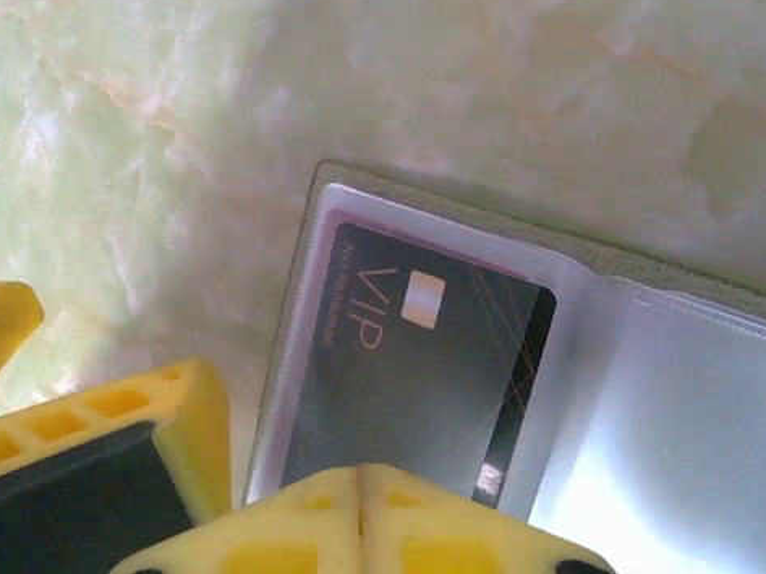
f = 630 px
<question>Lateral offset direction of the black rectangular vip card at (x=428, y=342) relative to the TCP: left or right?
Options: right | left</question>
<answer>right</answer>
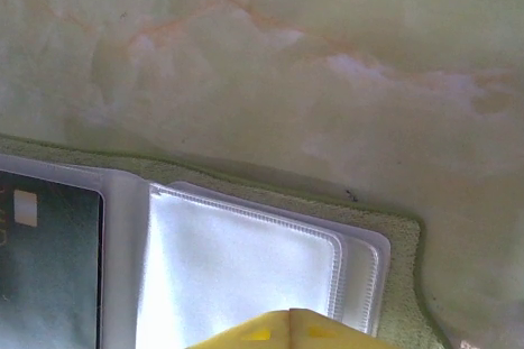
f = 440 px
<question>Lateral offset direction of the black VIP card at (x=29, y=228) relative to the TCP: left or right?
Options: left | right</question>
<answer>left</answer>
